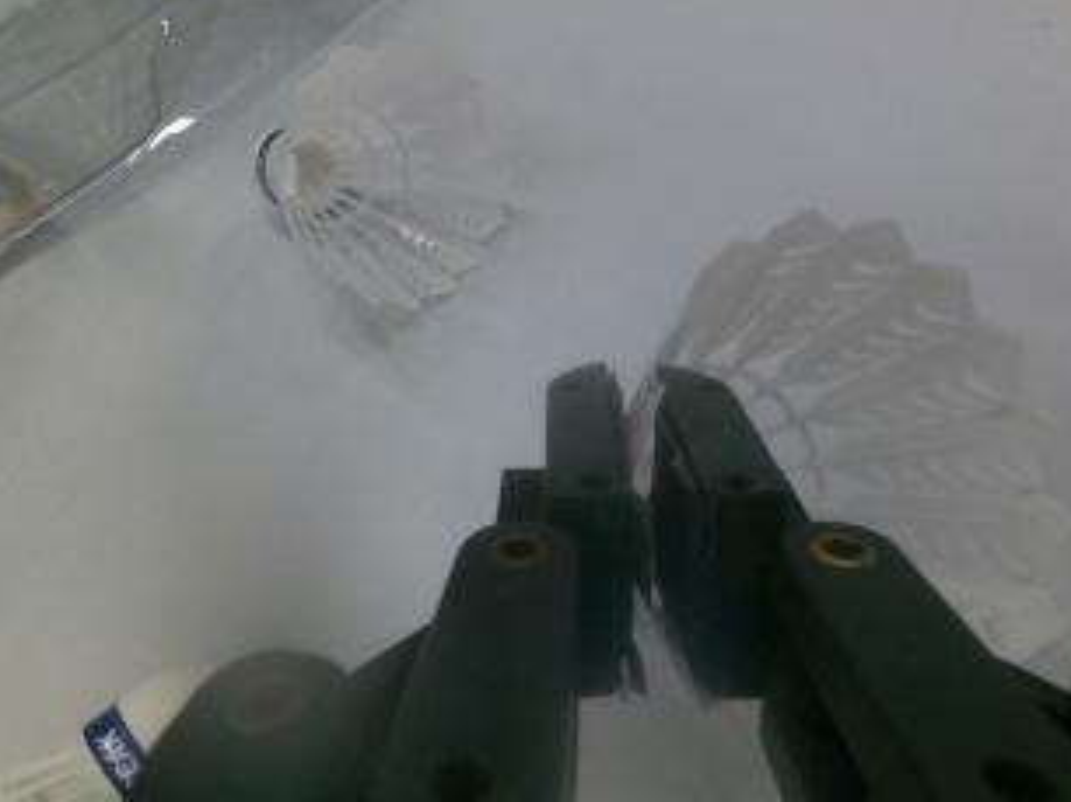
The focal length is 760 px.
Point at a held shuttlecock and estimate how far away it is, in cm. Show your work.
Location: (859, 372)
Opposite edges: (740, 242), (1051, 560)
Size in pixels = sqrt((1051 - 740)**2 + (560 - 242)**2) = 445 px
Physical size ~ 9.7 cm
Distance = focal length * physical size / size in pixels = 760 * 9.7 / 445 = 16.6 cm
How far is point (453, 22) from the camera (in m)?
0.283
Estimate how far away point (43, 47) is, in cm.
35.8
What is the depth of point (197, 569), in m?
0.174
